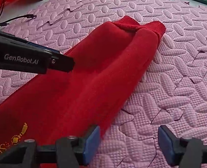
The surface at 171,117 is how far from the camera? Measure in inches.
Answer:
7.1 inches
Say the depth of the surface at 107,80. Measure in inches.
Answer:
7.7 inches
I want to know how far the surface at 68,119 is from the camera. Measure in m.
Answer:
0.170 metres
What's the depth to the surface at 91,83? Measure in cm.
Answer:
21.0 centimetres
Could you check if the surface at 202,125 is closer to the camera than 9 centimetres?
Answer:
no
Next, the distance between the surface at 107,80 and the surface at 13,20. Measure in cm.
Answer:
36.5 centimetres
